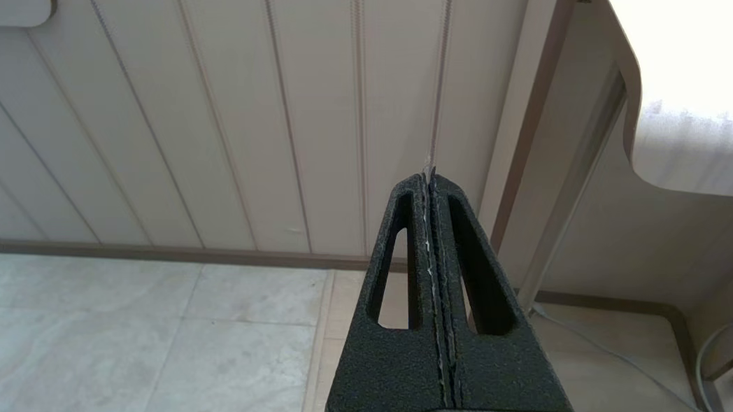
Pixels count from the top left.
Q1. Give me the depth of pixel x=385, y=9.
A1. Looks like 23.5in.

Q2. Relative to the camera, is pixel x=672, y=100 farther off than pixel x=351, y=68?
A2. Nope

Q3. Tell me how much more distant pixel x=300, y=392 is than pixel x=403, y=118.
A3. Pixel x=300, y=392 is farther by 5.8in.

Q4. How far from the camera would you say pixel x=232, y=302 is?
A4. Depth: 39.7in.

